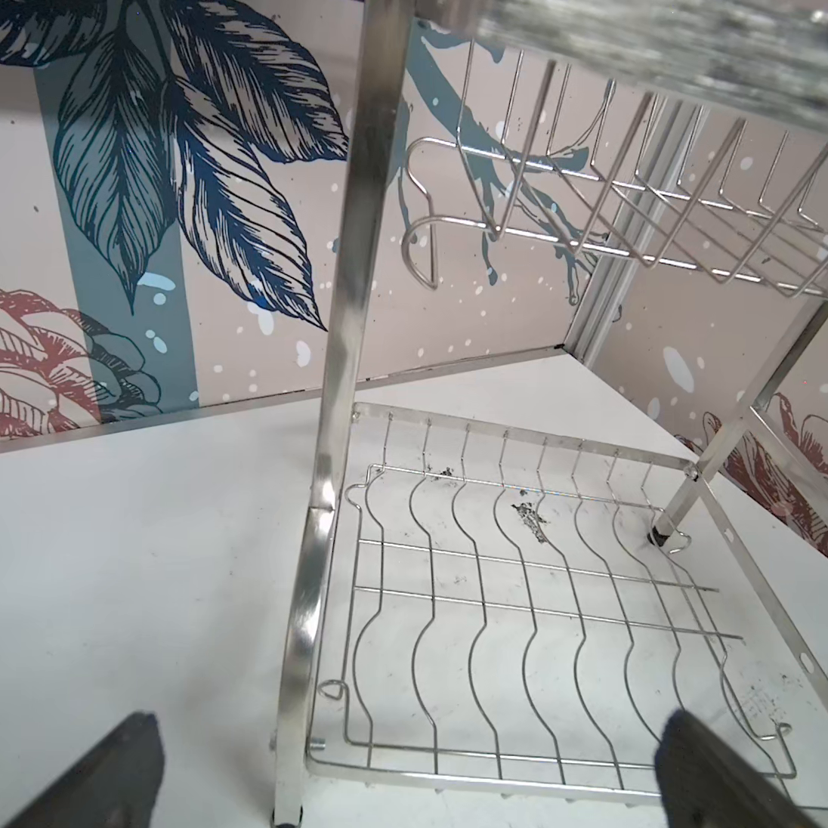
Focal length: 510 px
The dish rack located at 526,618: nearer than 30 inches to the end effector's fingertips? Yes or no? Yes.
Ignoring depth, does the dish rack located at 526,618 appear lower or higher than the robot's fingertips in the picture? Higher.
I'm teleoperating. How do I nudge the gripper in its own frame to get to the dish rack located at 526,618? Right: 3.8 inches, then down: 7.8 inches, then forward: 9.0 inches.
